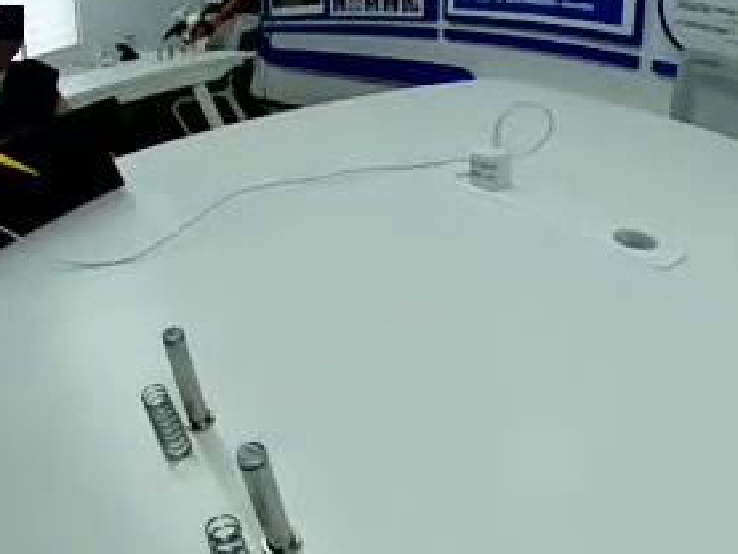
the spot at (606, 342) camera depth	32.4 cm
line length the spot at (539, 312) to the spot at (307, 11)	410.5 cm
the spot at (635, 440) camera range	25.0 cm
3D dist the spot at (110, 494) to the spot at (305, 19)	426.0 cm
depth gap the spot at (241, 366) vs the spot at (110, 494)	8.6 cm
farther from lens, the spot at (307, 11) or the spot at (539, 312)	The spot at (307, 11)
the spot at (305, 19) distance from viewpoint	395.2 cm
